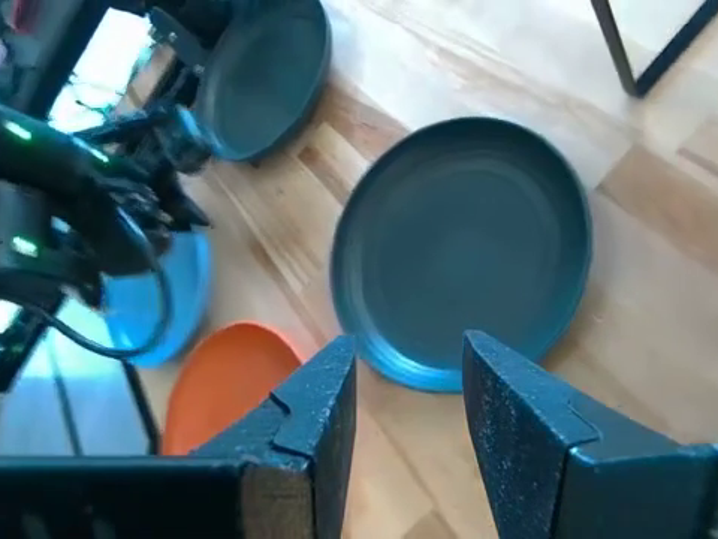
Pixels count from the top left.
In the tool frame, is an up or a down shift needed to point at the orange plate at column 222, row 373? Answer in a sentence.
To aim directly at the orange plate at column 222, row 373, the end effector must shift, in its own frame, down.
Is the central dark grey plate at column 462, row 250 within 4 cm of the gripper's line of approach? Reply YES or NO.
NO
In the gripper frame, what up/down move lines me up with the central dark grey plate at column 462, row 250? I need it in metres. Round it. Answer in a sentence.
The up/down move of the end effector in its own frame that lines it up with the central dark grey plate at column 462, row 250 is 0.06 m down.
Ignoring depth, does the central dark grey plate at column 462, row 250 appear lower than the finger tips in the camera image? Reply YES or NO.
NO.
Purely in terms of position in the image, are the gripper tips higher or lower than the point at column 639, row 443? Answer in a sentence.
The gripper tips are higher in the image.
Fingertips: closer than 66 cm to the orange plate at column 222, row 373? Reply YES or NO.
YES
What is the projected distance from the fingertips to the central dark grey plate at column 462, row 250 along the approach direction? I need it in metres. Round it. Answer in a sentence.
The gripper's remaining advance to be level with the central dark grey plate at column 462, row 250 is 0.24 m.
